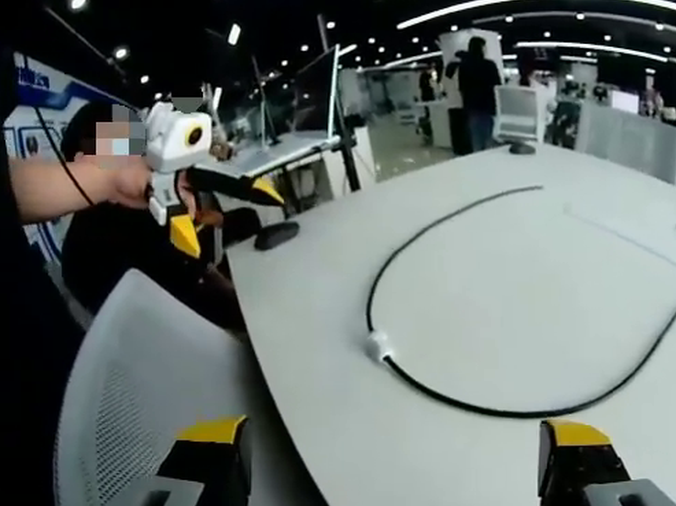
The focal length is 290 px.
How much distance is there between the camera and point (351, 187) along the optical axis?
2.939ft

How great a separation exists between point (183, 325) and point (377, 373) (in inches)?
9.95

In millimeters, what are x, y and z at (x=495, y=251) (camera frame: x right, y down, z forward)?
(228, -6, 379)

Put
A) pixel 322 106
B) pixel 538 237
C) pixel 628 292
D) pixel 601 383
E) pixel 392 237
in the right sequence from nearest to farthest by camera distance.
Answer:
1. pixel 601 383
2. pixel 628 292
3. pixel 538 237
4. pixel 392 237
5. pixel 322 106

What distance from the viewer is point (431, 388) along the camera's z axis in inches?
9.05

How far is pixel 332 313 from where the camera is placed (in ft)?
1.174

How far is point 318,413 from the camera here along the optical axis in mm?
239

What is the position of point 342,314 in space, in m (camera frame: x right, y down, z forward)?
(0.004, 0.075, 0.351)

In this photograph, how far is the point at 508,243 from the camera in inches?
15.31

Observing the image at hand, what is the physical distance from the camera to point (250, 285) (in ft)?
1.553

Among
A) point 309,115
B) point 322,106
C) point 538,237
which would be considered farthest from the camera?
point 309,115

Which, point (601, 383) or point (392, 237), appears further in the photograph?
point (392, 237)

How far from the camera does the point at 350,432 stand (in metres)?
0.214

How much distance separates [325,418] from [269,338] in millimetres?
145

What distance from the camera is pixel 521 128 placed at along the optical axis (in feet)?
6.847

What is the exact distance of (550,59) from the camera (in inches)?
87.88

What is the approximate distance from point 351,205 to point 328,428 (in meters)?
0.517

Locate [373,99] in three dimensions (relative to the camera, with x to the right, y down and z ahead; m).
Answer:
(0.572, -2.966, 4.997)

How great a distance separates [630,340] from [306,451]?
13.76 inches

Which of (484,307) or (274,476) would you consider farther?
(484,307)

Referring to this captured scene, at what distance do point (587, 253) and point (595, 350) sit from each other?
0.647ft

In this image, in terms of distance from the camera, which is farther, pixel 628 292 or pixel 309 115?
pixel 309 115

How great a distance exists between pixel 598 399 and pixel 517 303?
0.494ft
